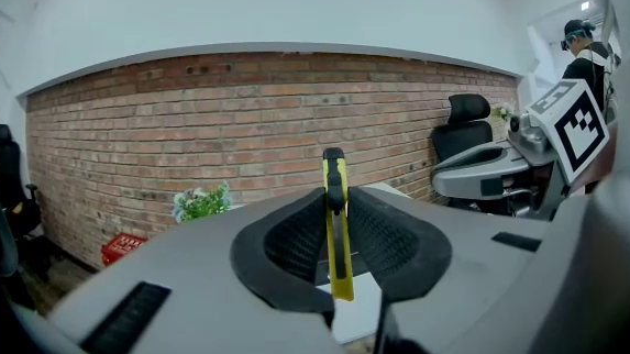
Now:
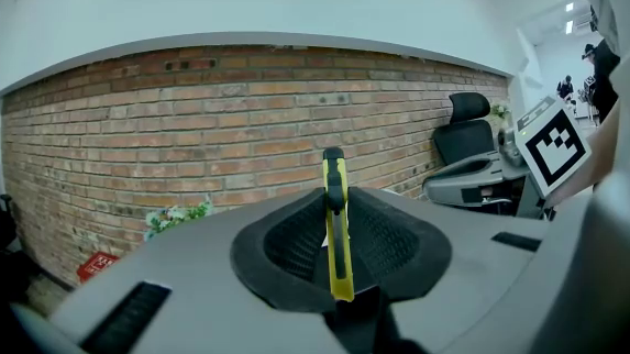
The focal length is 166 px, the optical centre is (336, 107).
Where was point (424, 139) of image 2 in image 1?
[423, 137]
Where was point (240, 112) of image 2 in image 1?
[253, 111]
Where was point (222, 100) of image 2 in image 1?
[237, 100]
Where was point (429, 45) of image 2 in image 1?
[429, 48]
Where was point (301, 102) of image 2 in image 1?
[306, 102]
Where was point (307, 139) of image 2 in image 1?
[311, 134]
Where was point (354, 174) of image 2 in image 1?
[353, 167]
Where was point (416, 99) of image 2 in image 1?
[415, 99]
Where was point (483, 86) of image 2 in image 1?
[489, 86]
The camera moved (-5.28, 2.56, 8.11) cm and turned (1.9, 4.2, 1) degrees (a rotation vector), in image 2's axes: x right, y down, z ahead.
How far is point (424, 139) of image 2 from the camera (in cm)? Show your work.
Same point in image 1: (423, 137)
Lens distortion: too large to triangulate
Depth ≈ 90.7 cm
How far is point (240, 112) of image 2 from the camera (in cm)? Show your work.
Same point in image 1: (253, 111)
Lens distortion: too large to triangulate
Depth ≈ 59.2 cm
